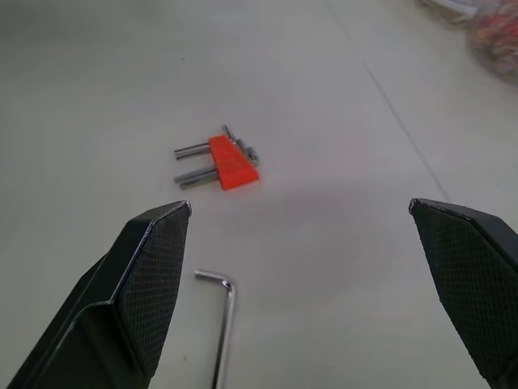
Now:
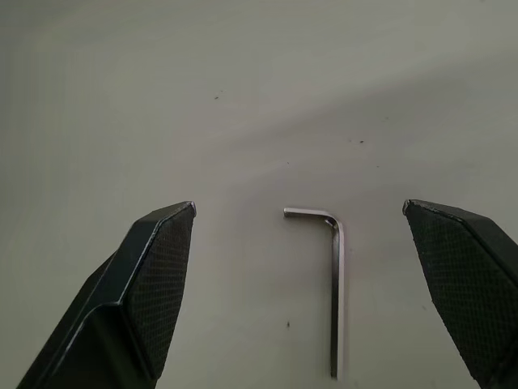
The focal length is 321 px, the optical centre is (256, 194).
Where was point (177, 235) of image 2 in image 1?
on the gripper
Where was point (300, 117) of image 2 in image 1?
[217, 209]
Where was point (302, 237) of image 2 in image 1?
[205, 294]
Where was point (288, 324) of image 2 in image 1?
[185, 357]
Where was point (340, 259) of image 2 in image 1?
[229, 312]
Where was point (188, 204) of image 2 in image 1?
on the gripper
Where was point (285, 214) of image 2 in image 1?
[196, 275]
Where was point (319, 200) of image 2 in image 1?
[220, 269]
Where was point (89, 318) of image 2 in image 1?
on the gripper
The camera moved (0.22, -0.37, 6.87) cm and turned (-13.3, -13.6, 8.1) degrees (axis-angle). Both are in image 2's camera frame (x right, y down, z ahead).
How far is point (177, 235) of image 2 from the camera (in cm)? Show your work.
Same point in image 1: it moves with the camera, so can't triangulate
Depth ≈ 8.6 cm
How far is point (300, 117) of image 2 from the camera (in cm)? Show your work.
Same point in image 1: (217, 209)
Lens distortion: small
Without the rotation = (217, 209) rotated by (13.3, 13.6, -8.1) degrees = (291, 134)
Parallax in y = 134 - 117 = 17 px
Pixels from centre = 134 - 194 = -60 px
Depth = (focal length × move down - pixels from centre × move ahead) / parallax = (321 × (-0.37) - (-60) × 6.87) / 17 = (-118.77 - (-412.2)) / 17 = 293.43 / 17 = 17.3 cm
